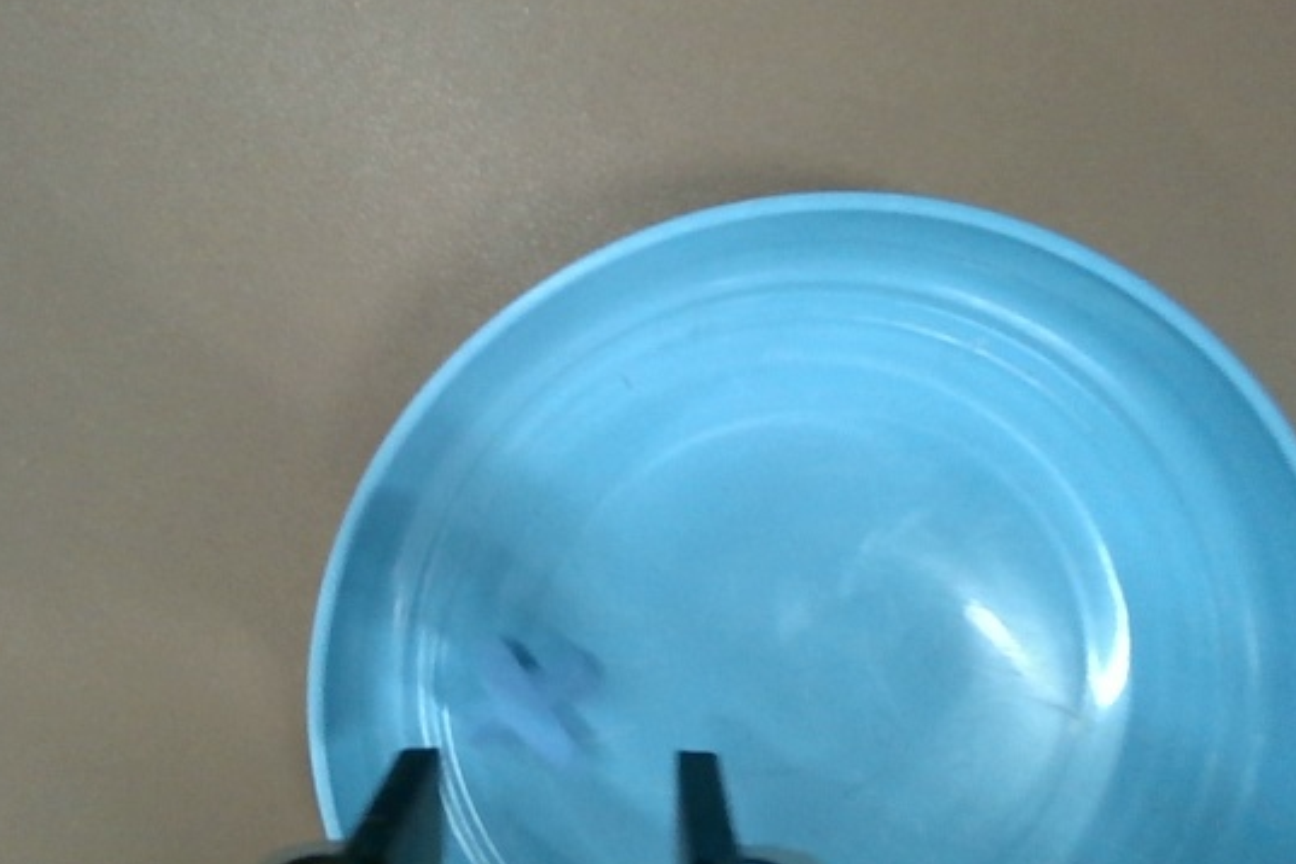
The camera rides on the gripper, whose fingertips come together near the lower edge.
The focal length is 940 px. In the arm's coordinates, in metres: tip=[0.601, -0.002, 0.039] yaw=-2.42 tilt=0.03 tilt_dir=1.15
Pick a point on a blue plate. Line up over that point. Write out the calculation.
Blue plate: pixel (872, 498)
Where the gripper would land: (570, 752)
Offset right in the picture ≈ 0.063 m
Offset up in the picture ≈ 0.055 m
Picture right, in the arm's axes = (cos(yaw), sin(yaw)) = (cos(-2.42), sin(-2.42)) = (-0.751, -0.661)
Picture up, in the arm's axes = (-sin(yaw), cos(yaw)) = (0.661, -0.751)
Move = offset right × picture right + offset up × picture up = 0.063 × (-0.751, -0.661) + 0.055 × (0.661, -0.751) = (-0.011, -0.083) m
New position = tip + move = (0.601, -0.002) + (-0.011, -0.083) = (0.590, -0.085) m
Length of the move = √((-0.011)² + (-0.083)²) = 0.084 m
Lined up already (within 0.02 m)? 0.084 ≥ 0.02, so no
